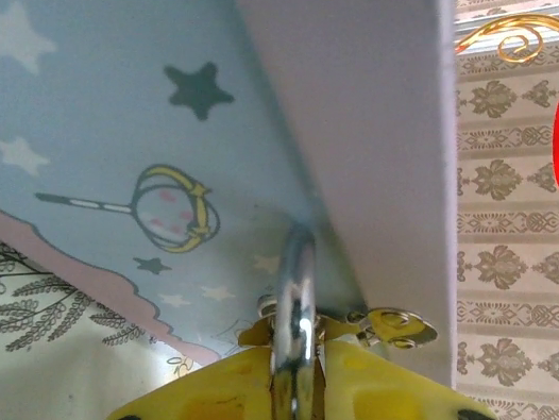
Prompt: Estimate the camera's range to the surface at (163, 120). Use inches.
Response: about 2.3 inches

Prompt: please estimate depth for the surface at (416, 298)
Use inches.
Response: about 3.3 inches

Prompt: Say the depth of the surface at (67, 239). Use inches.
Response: about 3.3 inches

